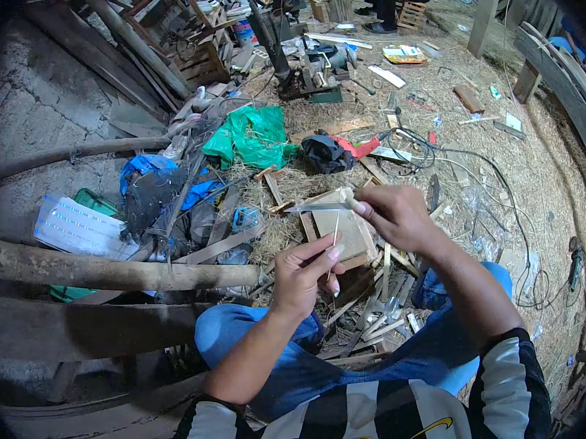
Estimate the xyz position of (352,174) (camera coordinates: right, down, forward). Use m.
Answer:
(0.248, -0.186, 0.902)

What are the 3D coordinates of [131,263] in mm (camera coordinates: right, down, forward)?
(-406, 108, 453)

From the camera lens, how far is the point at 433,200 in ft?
2.620

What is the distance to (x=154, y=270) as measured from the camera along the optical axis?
0.508 m

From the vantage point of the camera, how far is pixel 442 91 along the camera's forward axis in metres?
0.922

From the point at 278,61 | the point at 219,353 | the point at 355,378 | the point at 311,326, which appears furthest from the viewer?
the point at 278,61

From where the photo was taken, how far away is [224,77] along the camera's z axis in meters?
1.229

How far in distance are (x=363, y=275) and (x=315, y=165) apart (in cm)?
44.2

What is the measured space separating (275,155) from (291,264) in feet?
2.165

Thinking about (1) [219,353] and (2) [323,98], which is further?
(2) [323,98]

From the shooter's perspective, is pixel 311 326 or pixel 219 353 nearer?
pixel 219 353

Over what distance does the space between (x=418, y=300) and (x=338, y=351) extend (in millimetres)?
358

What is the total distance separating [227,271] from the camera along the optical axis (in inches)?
29.18

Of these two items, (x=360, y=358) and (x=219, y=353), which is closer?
(x=219, y=353)

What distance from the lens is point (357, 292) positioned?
2.622ft

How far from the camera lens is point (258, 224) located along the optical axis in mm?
889

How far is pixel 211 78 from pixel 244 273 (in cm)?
130.1

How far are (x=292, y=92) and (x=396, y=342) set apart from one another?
1187 mm

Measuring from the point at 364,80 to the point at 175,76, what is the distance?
121.4cm

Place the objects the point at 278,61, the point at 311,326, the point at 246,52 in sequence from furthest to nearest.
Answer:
the point at 246,52 > the point at 278,61 > the point at 311,326

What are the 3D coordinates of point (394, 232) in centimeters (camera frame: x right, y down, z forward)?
(13.4, 1.7, 27.8)

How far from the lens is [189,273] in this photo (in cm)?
60.7

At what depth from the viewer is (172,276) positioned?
0.557 m
